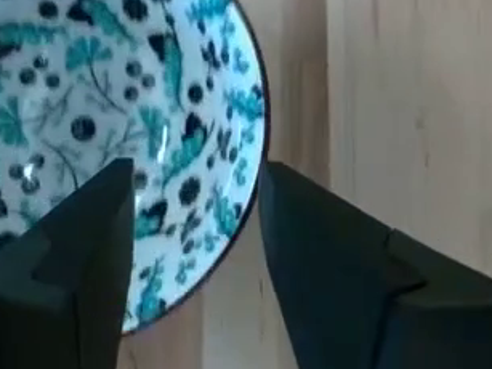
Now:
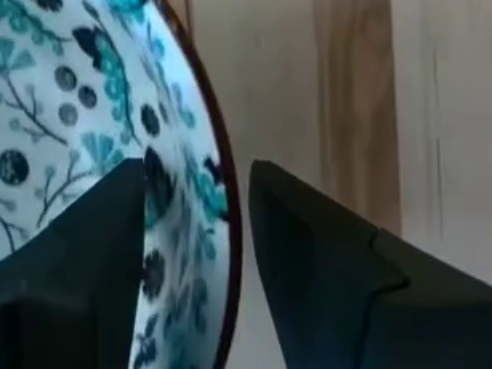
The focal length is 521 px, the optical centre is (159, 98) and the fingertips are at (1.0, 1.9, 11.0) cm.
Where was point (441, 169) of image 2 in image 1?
[355, 144]
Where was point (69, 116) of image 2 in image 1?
[132, 94]
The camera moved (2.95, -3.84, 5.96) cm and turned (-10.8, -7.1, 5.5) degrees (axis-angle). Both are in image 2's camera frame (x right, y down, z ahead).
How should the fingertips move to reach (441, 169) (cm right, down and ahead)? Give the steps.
Match in image 1: (355, 144)
Lens distortion: small
With the camera's turn undone = (355, 144) rotated by (10.8, 7.1, -5.5) degrees = (433, 22)
Disparity in y = 22 - 169 = -147 px
Pixels from centre = 22 - 98 = -76 px
Depth = (focal length * move down - pixels from centre * move ahead) / disparity = (521 * (-3.84) - (-76) * 5.96) / (-147) = (-2000.64 - (-452.96)) / (-147) = -1547.68 / (-147) = 10.5 cm
Right of the camera = (x - centre x) * depth / focal length = (441 - 159) * 10.5 / 521 = 5.7 cm
Down from the camera = (y - centre y) * depth / focal length = (169 - 98) * 10.5 / 521 = 1.4 cm
From the fingertips = (right, down, depth) - fingertips = (5.7, 1.4, 10.5) - (1.0, 1.9, 11.0) = (4.7, -0.5, -0.5) cm
Would closing now pinch that exact spot? maybe
